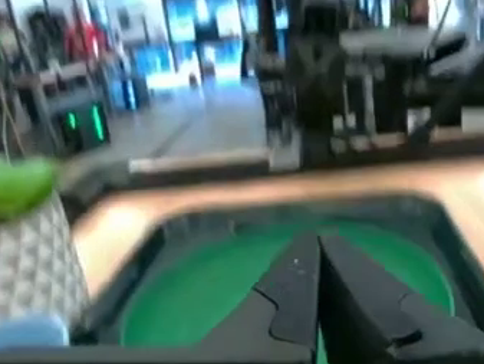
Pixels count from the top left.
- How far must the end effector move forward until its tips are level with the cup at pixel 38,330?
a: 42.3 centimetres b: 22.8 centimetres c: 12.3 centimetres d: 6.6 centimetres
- c
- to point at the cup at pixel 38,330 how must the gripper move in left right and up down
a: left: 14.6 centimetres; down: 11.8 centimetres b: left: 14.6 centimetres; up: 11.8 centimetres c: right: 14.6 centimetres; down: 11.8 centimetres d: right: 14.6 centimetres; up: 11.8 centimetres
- a
